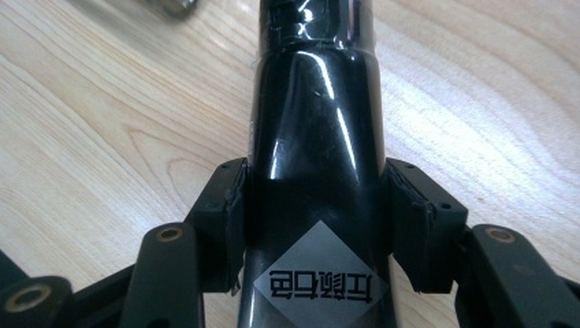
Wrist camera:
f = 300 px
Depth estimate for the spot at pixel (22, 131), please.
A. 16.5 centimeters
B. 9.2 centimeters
A
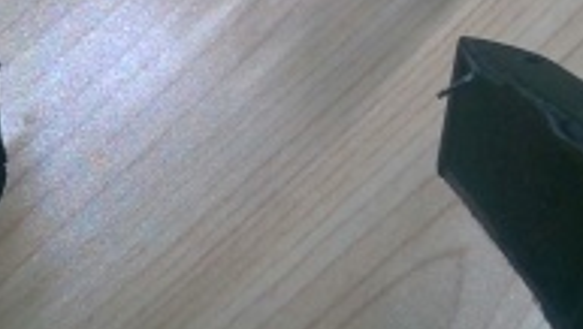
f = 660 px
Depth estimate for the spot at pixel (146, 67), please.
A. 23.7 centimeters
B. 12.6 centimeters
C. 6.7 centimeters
B
